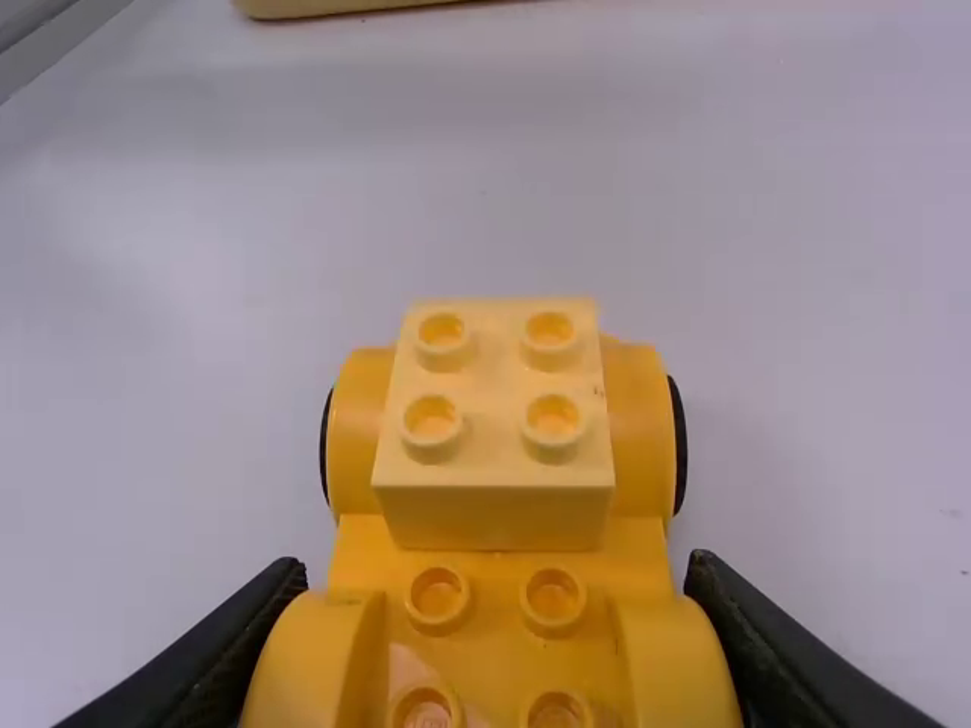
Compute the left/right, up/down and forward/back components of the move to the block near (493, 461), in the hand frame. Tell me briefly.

Should be 0 mm to the right, 30 mm up and 8 mm back.

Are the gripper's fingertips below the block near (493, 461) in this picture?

Yes.

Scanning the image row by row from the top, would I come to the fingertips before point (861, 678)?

Yes.

